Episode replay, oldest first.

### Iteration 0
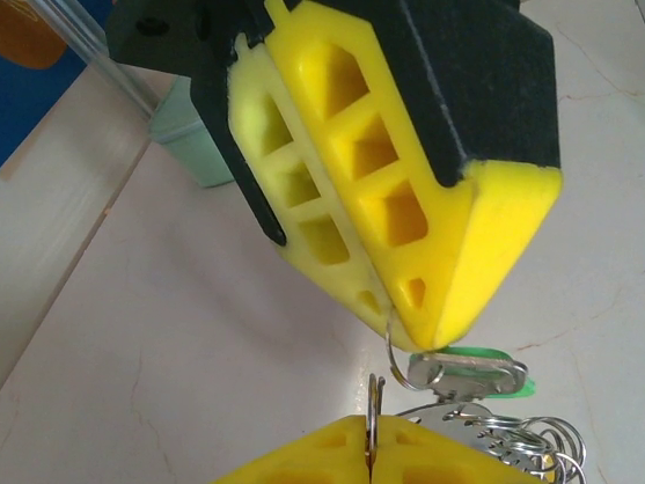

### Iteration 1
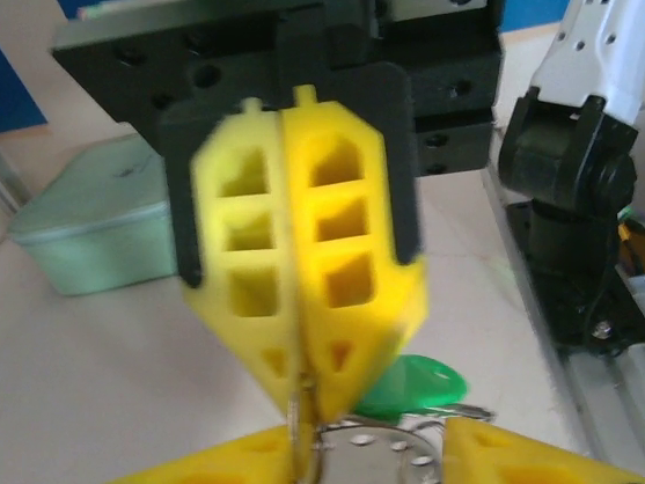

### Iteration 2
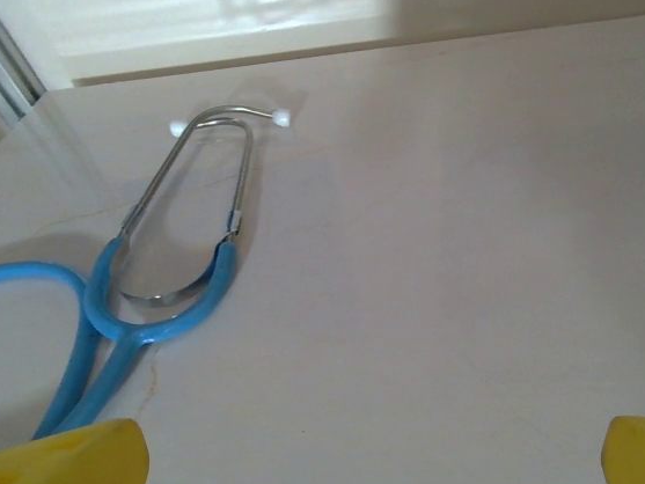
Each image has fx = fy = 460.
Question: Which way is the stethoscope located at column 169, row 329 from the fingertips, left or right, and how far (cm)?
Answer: 8.6 to the left

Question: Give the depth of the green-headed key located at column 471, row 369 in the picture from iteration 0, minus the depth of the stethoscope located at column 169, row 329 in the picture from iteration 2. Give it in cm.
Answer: -9.6

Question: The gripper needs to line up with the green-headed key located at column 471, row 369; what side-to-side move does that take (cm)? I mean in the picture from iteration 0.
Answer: 2.1 to the right

